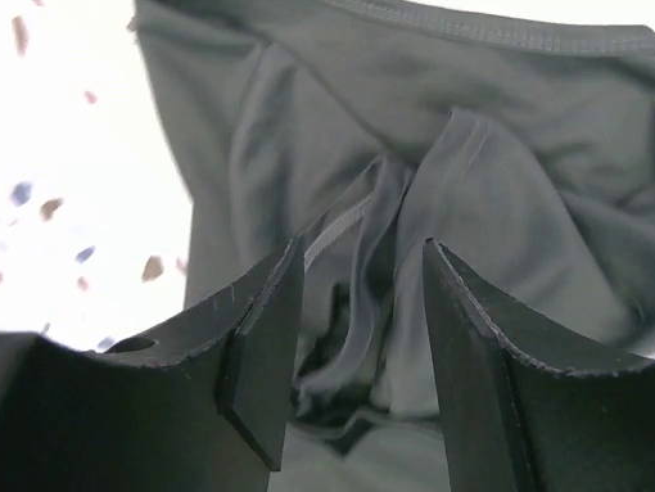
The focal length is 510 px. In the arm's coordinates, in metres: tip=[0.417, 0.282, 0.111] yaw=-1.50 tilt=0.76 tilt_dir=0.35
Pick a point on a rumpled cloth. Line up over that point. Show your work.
Rumpled cloth: pixel (523, 121)
Where the gripper would land: (409, 205)
Offset right in the image ≈ 0.048 m
Offset up in the image ≈ 0.037 m
Image right, in the arm's axes = (cos(yaw), sin(yaw)) = (cos(-1.50), sin(-1.50)) = (0.071, -0.997)
Image up, in the arm's axes = (-sin(yaw), cos(yaw)) = (0.997, 0.071)
Move = offset right × image right + offset up × image up = 0.048 × (0.071, -0.997) + 0.037 × (0.997, 0.071) = (0.040, -0.045) m
Goal = tip + move = (0.417, 0.282) + (0.040, -0.045) = (0.457, 0.237) m
Length of the move = √(0.040² + (-0.045)²) = 0.060 m
Lined up already (within 0.02 m)? 0.060 ≥ 0.02, so no
